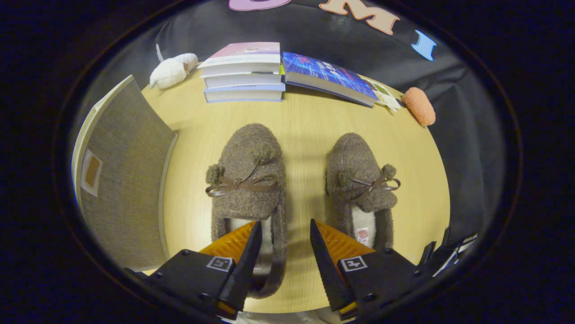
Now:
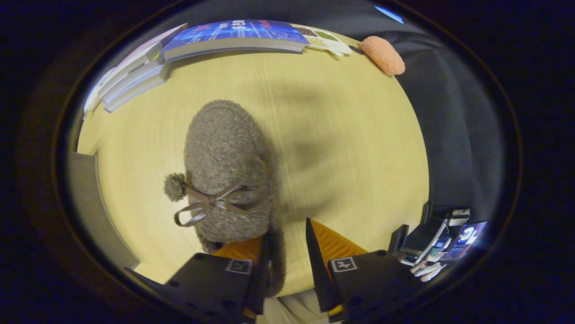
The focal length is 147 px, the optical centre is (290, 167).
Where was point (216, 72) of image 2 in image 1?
[323, 109]
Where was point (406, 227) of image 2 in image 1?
[434, 243]
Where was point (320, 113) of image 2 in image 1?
[387, 153]
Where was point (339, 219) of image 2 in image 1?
[397, 229]
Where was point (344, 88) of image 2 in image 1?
[397, 138]
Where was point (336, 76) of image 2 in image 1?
[392, 128]
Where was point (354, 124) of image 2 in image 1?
[405, 164]
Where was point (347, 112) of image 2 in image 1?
[401, 155]
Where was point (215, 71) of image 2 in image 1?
[322, 108]
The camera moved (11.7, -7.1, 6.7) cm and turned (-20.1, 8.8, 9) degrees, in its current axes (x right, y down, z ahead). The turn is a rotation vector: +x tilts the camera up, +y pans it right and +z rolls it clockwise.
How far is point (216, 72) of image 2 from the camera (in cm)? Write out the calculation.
In image 1: (323, 109)
Lens distortion: too large to triangulate
Estimated depth ≈ 16.2 cm
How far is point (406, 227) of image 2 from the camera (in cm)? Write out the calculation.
In image 1: (434, 243)
Lens distortion: too large to triangulate
Estimated depth ≈ 24.5 cm
